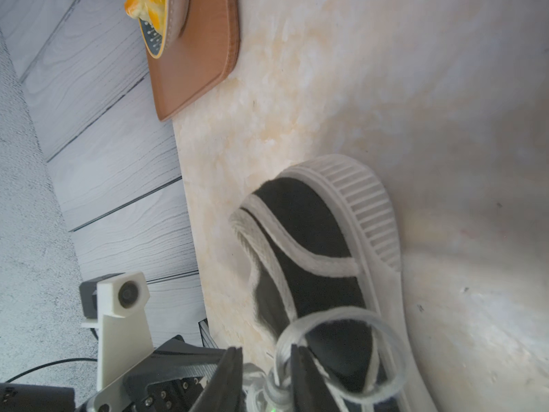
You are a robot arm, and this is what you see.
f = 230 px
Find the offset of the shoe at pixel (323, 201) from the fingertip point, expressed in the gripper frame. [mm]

Approximately 25mm to the right, 46mm up and 38mm forward.

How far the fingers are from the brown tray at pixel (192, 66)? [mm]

Distance is 338mm.

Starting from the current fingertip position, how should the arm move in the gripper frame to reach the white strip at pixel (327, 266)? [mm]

Go 26mm to the right, 25mm up and 19mm forward.

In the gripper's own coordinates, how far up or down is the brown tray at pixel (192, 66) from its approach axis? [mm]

For the arm to point straight at the brown tray at pixel (192, 66), its up/down shift in the gripper frame is 120mm up.

